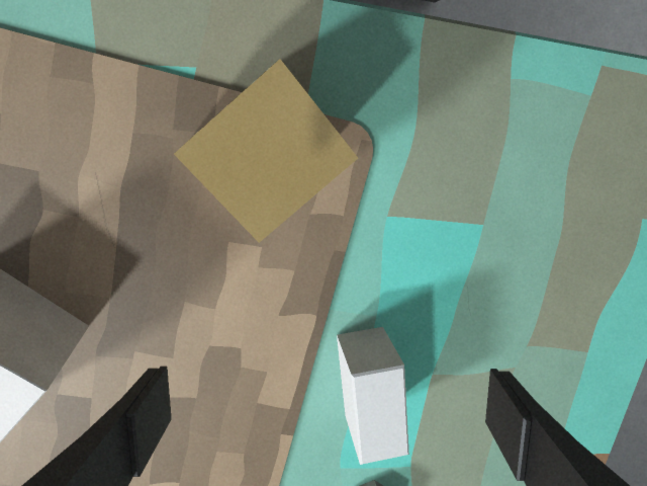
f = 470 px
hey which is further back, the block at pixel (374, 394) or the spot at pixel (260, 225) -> The block at pixel (374, 394).
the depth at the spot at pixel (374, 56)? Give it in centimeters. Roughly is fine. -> 24 cm.
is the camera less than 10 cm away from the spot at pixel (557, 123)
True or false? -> False.
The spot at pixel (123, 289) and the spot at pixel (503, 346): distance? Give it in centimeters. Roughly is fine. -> 24 cm.
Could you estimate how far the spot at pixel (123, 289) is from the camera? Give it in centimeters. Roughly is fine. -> 25 cm.
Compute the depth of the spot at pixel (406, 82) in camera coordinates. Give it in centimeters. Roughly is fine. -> 24 cm.
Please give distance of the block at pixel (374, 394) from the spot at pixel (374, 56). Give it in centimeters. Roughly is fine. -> 18 cm.
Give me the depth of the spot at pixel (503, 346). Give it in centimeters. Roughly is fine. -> 31 cm.
